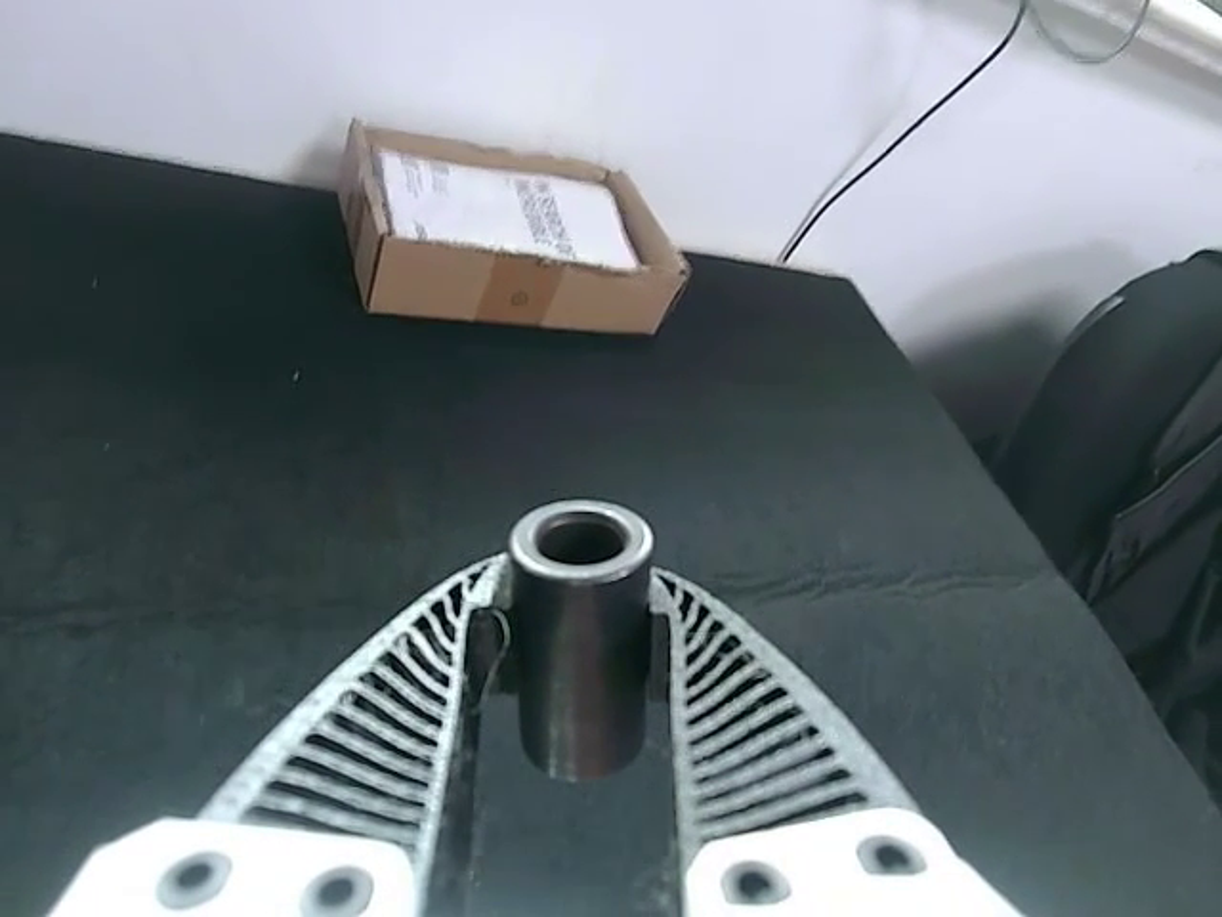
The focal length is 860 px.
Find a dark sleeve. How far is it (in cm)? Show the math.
Position in the image: (579, 640)
Opposite edges: (512, 639), (650, 639)
Apparent span = 650 - 512 = 138 px
True span ≈ 2.0 cm
Depth = focal length * true span / apparent span = 860 * 2.0 / 138 = 12.5 cm
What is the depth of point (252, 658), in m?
0.32
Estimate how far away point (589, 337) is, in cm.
53.2
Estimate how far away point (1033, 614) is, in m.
0.51
